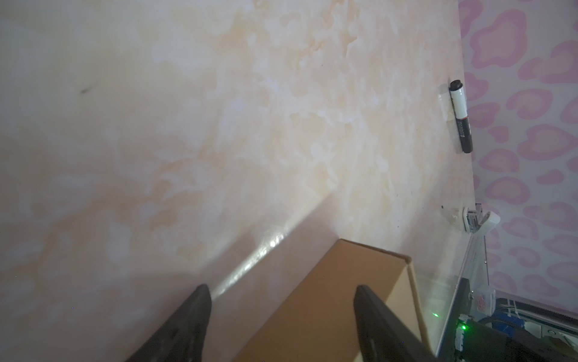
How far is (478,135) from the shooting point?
492mm

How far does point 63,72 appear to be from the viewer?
0.07 meters

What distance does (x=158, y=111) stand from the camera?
0.08 meters

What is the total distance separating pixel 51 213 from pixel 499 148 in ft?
2.30

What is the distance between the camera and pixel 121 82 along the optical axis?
0.08 meters

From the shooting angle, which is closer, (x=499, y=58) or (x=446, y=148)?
(x=446, y=148)

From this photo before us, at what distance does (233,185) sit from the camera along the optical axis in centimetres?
10.7

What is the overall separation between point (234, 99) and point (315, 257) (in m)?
0.11

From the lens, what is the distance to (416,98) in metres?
0.26

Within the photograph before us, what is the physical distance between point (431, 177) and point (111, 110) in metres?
0.36

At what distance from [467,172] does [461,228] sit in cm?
11.4

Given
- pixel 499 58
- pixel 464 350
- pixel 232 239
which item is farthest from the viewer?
pixel 499 58

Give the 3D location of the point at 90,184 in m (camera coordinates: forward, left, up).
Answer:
(0.071, 0.073, -0.001)

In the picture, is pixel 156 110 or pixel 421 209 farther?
pixel 421 209

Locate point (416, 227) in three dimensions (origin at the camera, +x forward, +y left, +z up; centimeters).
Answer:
(27.1, -16.6, -5.7)

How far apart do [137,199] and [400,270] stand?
14.0cm

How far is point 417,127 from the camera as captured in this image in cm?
26.6

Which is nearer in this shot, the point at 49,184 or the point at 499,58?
the point at 49,184

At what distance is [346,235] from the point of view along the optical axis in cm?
17.2

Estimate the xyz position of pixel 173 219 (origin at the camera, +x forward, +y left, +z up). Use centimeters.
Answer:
(8.9, 5.2, -1.6)

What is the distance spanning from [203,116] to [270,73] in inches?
1.93

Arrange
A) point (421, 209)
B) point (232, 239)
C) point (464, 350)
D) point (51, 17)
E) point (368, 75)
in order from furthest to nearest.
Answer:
point (464, 350), point (421, 209), point (368, 75), point (232, 239), point (51, 17)

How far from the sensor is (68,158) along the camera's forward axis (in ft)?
0.22
